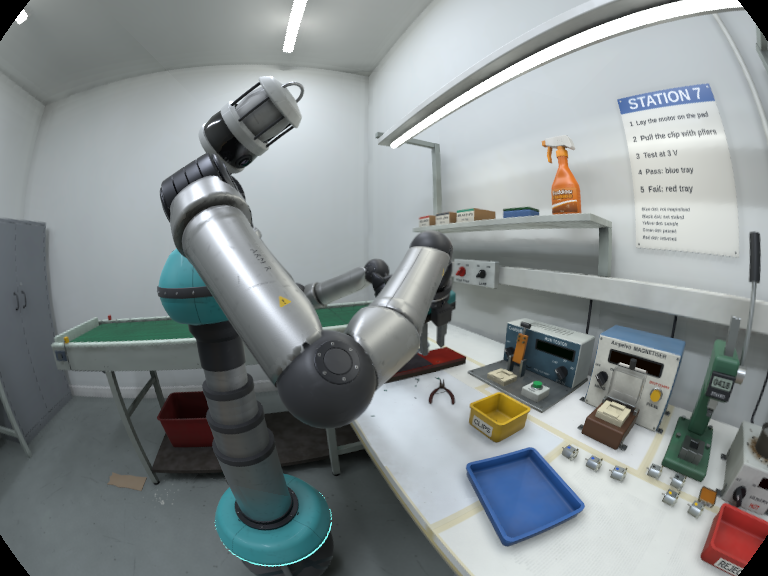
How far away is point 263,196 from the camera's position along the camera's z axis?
1.80m

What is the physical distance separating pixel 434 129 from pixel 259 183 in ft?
4.22

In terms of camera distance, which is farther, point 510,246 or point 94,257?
point 94,257

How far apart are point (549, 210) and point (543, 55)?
48.8 cm

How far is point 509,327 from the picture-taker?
2.395 ft

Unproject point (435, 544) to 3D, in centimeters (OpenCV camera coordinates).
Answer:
(6.4, 32.1, 23.3)

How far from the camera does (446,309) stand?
1.503 feet

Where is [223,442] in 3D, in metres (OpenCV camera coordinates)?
(-0.345, 0.332, 0.455)

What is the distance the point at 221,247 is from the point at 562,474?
0.55 meters

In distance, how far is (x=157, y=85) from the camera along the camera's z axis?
1235 mm

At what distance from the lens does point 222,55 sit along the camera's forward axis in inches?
52.03

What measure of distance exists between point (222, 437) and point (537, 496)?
589 mm

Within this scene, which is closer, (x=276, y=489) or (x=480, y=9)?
(x=276, y=489)

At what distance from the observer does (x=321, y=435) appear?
4.381ft

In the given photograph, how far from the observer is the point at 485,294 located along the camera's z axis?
104.8 centimetres

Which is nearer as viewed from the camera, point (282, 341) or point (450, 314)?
point (282, 341)

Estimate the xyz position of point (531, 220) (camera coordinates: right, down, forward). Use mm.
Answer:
(369, -169, 607)

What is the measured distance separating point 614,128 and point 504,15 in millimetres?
731

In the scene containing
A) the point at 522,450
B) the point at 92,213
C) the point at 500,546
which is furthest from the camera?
the point at 92,213

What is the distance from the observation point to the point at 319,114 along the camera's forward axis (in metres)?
1.86

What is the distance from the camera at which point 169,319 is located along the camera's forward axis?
118.1 centimetres

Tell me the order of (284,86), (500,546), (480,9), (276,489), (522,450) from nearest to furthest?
1. (500,546)
2. (522,450)
3. (284,86)
4. (276,489)
5. (480,9)

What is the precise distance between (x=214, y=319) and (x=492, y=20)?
4.808 ft
